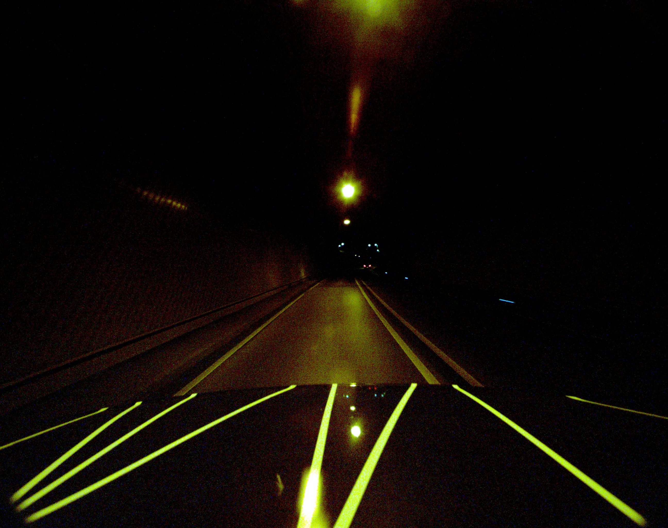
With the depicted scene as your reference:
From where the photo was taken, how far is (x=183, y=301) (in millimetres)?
5073

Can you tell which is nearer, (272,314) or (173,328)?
(173,328)

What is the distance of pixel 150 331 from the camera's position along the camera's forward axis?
164 inches

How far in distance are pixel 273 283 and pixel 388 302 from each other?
571 cm

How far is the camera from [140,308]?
3.98 m

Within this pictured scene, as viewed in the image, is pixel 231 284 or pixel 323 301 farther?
pixel 323 301

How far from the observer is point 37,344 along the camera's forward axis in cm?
262

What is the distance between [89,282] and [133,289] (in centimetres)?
69

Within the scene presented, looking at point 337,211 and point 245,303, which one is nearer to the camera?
point 245,303

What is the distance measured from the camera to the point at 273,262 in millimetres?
11715

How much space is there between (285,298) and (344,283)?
7265 millimetres

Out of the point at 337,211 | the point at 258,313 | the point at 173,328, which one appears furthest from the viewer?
the point at 337,211

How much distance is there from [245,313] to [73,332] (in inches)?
201

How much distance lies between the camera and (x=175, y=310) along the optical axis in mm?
4825

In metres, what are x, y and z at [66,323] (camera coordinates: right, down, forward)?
(-3.35, 0.70, 2.92)

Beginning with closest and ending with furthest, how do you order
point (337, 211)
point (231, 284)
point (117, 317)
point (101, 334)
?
point (101, 334)
point (117, 317)
point (231, 284)
point (337, 211)

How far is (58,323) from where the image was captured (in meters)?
2.82

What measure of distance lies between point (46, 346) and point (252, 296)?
620 centimetres

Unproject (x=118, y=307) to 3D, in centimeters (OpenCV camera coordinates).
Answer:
(-334, 63, 362)

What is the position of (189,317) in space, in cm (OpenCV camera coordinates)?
(-325, 113, 521)

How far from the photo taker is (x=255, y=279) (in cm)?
923

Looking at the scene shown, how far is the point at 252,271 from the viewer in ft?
29.9

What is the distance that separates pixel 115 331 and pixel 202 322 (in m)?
2.31
